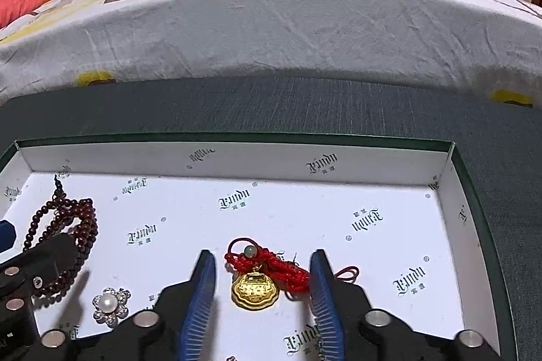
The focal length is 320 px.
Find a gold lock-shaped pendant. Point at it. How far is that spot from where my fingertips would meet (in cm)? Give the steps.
Where the fingertips would meet: at (265, 267), depth ≈ 12.9 cm
Gold lock-shaped pendant: at (256, 290), depth ≈ 13.9 cm
Ahead = object depth − fingertip depth = 13.9 − 12.9 = 1.0 cm
Right of the fingertips ≈ -0.4 cm
Down from the fingertips ≈ 1.4 cm
Distance = √(ahead² + right² + down²) = √(1.0² + (-0.4)² + 1.4²) = 1.8 cm
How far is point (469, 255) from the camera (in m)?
0.126
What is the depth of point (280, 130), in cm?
25.6
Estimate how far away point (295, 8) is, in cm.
30.6
